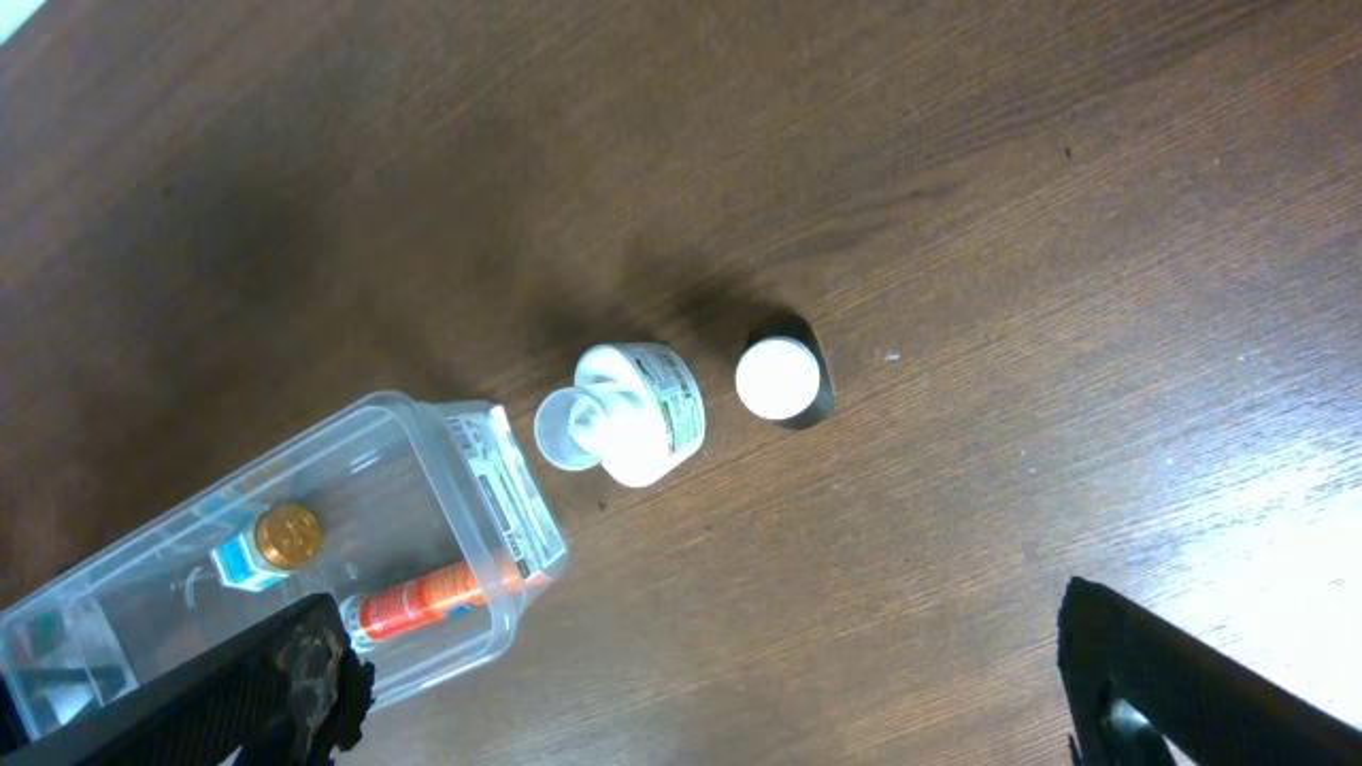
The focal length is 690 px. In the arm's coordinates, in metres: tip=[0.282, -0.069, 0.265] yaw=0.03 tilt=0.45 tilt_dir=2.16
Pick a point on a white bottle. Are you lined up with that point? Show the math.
White bottle: at (622, 422)
Going straight down, the gripper lands at: (807, 422)
Gap right in the image ≈ -0.064 m
Gap up in the image ≈ 0.009 m
Image right, in the arm's axes = (cos(yaw), sin(yaw)) = (cos(0.03), sin(0.03)) = (1.000, 0.030)
Image up, in the arm's axes = (-sin(yaw), cos(yaw)) = (-0.030, 1.000)
Move = gap right · image right + gap up · image up = -0.064 · (1.000, 0.030) + 0.009 · (-0.030, 1.000) = (-0.064, 0.007) m
New position = tip + move = (0.282, -0.069) + (-0.064, 0.007) = (0.218, -0.062) m
Length of the move = √((-0.064)² + 0.007²) = 0.064 m
Lined up (within 0.02 m)? 0.064 ≥ 0.02, so no
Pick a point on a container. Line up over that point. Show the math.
Container: at (456, 479)
Going straight down, the gripper lands at: (807, 422)
Gap right in the image ≈ -0.151 m
Gap up in the image ≈ -0.022 m
Image right, in the arm's axes = (cos(yaw), sin(yaw)) = (cos(0.03), sin(0.03)) = (1.000, 0.030)
Image up, in the arm's axes = (-sin(yaw), cos(yaw)) = (-0.030, 1.000)
Move = gap right · image right + gap up · image up = -0.151 · (1.000, 0.030) + (-0.022) · (-0.030, 1.000) = (-0.150, -0.027) m
New position = tip + move = (0.282, -0.069) + (-0.150, -0.027) = (0.132, -0.096) m
Length of the move = √((-0.150)² + (-0.027)²) = 0.152 m
Lined up already (within 0.02 m)? 0.152 ≥ 0.02, so no
